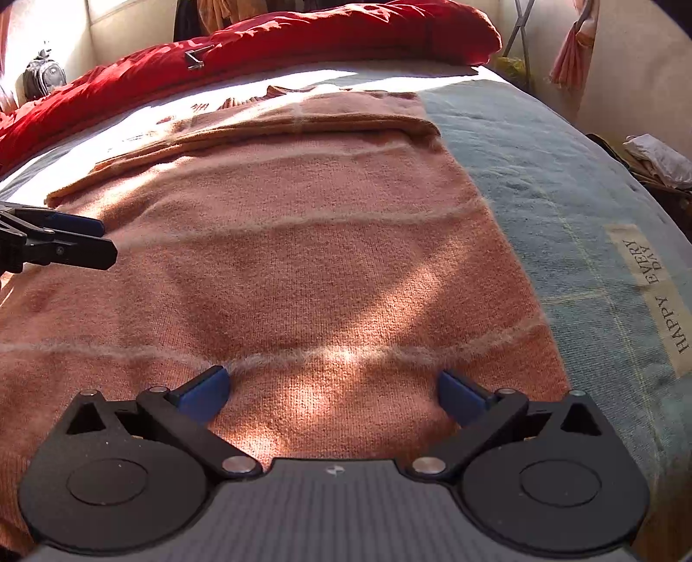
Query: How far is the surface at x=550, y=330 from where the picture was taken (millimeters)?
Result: 142
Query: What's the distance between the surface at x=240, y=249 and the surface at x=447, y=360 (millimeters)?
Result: 133
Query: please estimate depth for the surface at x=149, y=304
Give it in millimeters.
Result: 166
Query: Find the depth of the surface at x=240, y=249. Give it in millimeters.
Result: 189
